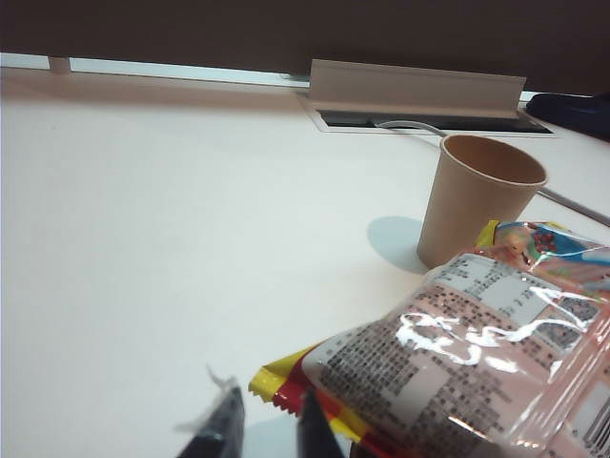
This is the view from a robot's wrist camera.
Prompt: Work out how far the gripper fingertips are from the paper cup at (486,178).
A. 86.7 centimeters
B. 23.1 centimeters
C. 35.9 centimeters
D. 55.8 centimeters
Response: B. 23.1 centimeters

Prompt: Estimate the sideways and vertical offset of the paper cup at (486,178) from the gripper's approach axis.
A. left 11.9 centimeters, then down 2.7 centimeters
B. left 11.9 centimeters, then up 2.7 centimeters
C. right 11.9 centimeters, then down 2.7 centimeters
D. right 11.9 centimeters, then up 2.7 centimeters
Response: C. right 11.9 centimeters, then down 2.7 centimeters

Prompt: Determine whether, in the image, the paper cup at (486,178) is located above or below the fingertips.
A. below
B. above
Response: B. above

